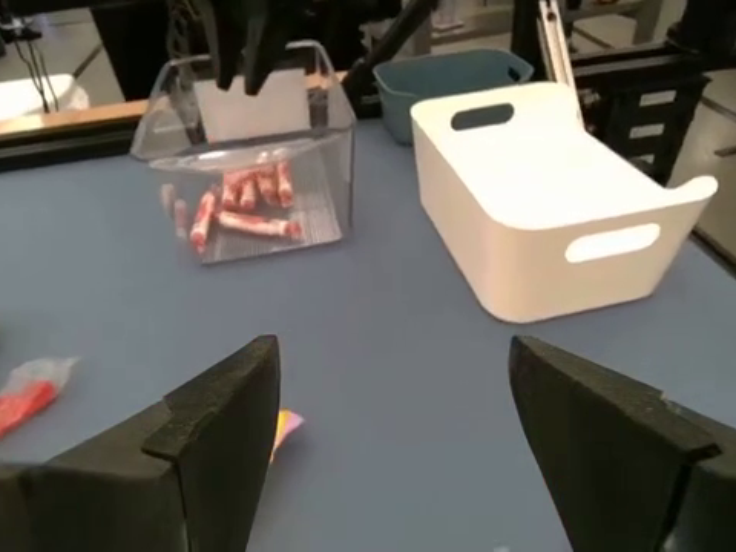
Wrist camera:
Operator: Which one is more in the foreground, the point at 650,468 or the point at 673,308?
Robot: point at 650,468
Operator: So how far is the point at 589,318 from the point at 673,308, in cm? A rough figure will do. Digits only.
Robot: 6
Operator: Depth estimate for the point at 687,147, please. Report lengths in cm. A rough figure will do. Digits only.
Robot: 216
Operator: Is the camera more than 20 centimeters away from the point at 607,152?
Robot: yes
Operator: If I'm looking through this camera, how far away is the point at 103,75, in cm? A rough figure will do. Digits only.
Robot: 315
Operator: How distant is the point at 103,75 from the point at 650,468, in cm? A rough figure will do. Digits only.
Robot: 379
